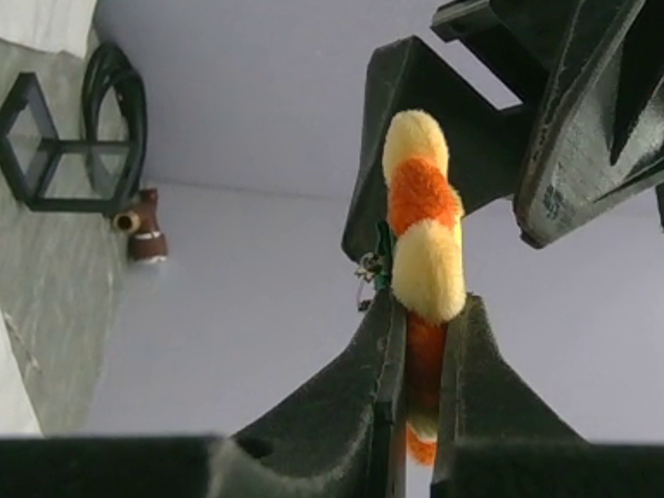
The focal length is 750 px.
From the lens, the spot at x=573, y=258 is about 89cm away.
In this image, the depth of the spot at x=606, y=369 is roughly 81cm.
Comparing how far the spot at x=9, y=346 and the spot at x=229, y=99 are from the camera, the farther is the spot at x=229, y=99.
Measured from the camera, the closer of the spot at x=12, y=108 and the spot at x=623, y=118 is the spot at x=623, y=118.
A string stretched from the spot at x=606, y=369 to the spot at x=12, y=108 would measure 63cm.
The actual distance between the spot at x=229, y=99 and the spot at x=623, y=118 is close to 69cm.
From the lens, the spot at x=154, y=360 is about 83cm away.
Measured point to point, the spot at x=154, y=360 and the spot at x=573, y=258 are 49cm apart.
